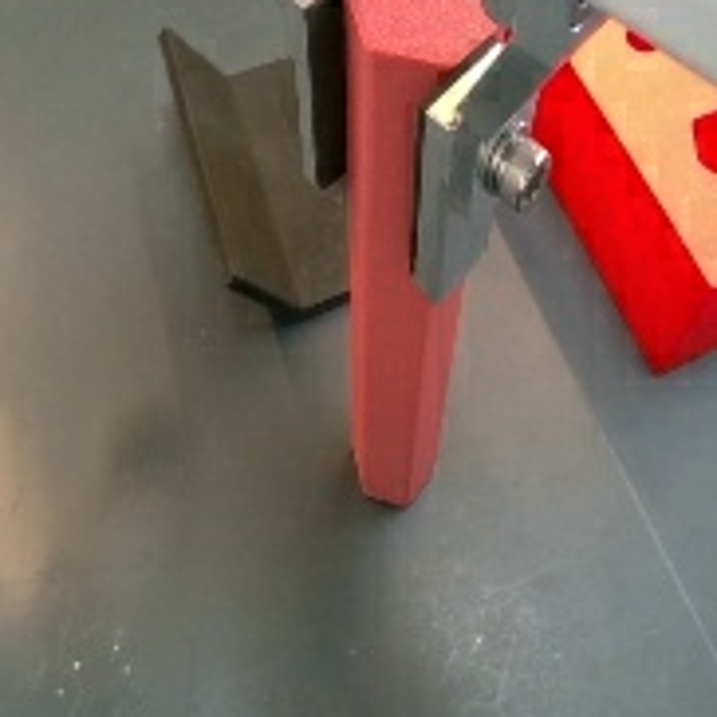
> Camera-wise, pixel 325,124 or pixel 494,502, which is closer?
Pixel 325,124.
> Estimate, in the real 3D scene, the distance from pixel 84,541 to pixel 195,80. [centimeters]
15.9 cm.
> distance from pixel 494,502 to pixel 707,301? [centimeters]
9.7 cm.
